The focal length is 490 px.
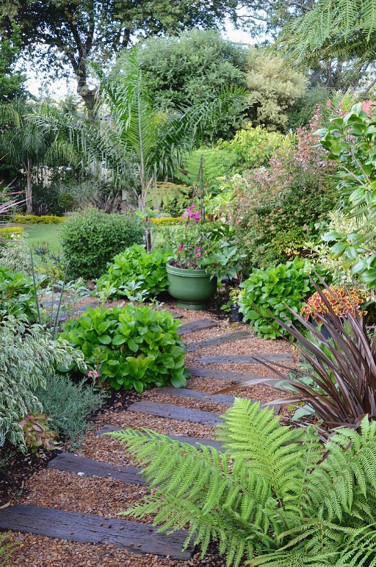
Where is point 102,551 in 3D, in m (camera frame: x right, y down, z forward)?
(-0.31, 0.98, 1.79)

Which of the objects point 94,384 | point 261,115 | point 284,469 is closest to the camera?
point 284,469

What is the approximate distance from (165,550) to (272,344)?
2.71m

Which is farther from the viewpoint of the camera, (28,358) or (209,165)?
(209,165)

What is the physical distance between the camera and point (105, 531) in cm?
189

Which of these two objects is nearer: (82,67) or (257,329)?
(257,329)

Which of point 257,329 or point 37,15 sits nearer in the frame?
point 257,329

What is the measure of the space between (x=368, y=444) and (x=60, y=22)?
21.1m

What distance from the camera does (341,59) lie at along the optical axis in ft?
12.6

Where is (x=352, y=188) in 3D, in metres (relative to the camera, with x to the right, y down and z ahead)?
(0.73, -0.42, 2.18)

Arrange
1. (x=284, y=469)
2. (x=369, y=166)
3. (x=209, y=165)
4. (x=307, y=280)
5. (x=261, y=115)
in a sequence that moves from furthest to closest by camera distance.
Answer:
(x=261, y=115)
(x=209, y=165)
(x=307, y=280)
(x=369, y=166)
(x=284, y=469)

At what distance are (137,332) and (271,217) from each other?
2.31 metres

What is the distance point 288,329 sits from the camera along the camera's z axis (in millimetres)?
2254

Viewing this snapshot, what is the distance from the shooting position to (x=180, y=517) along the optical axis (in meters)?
1.63

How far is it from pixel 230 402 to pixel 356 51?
2532 mm

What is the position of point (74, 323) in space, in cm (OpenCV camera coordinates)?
(-80, 28, 344)

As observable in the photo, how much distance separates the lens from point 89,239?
6.78m

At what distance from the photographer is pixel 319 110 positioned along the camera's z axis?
629 centimetres

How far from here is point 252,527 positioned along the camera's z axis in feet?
4.94

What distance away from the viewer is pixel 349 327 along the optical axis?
2582 mm

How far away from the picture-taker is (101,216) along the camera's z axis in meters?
7.21

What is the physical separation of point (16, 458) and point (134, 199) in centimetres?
1155

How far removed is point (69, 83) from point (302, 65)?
18314mm
